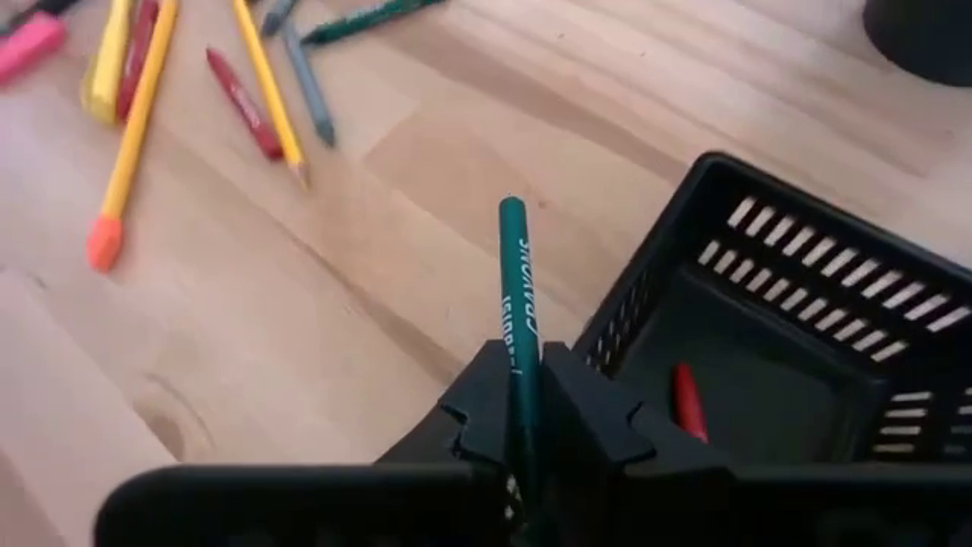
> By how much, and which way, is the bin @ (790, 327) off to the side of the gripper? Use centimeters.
10.8 centimeters right.
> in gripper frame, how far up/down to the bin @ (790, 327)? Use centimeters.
2.9 centimeters down.
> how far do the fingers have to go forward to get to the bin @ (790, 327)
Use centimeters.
Around 7.6 centimeters.
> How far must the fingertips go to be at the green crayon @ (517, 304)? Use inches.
Around 0.5 inches.
